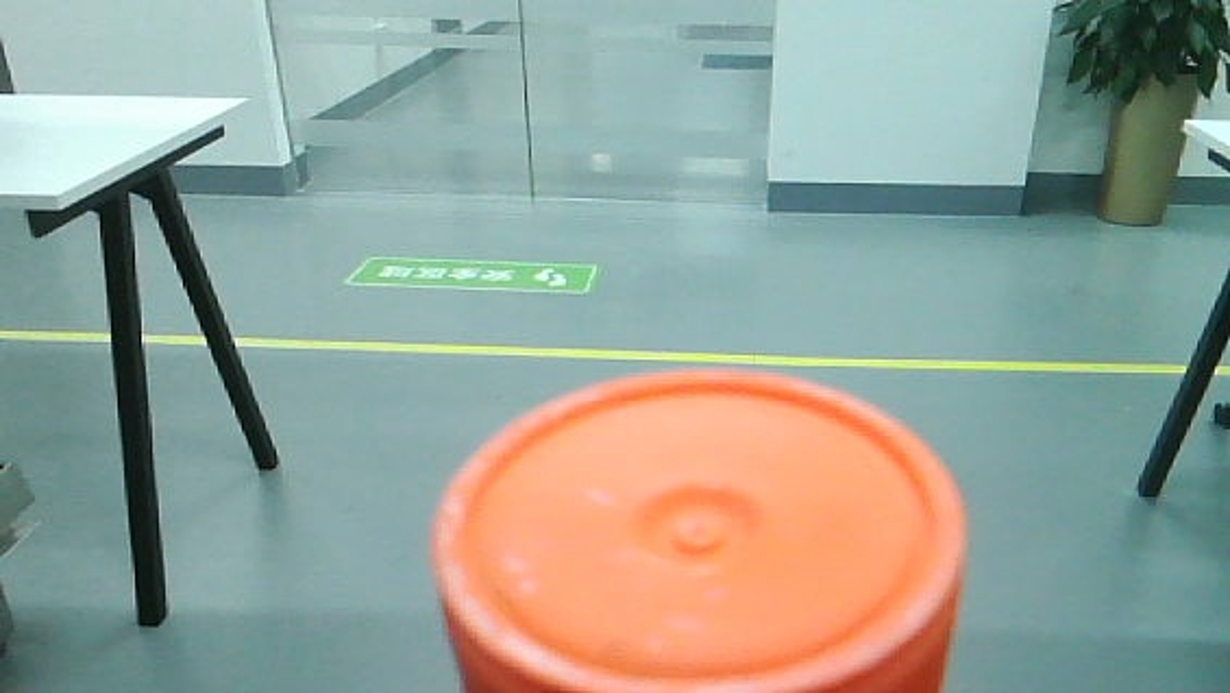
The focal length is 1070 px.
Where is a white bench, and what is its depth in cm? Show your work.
Pixel: (112, 134)
Edges: (116, 96), (167, 593)
Apparent size = √((167 - 116)² + (593 - 96)²) = 500 px
Physical size ≈ 90.5 cm
Distance from the camera = focal length · physical size / apparent size = 1070 · 90.5 / 500 = 193.7 cm
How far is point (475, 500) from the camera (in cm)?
9.1
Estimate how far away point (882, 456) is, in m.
0.094
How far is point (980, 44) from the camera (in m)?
3.748
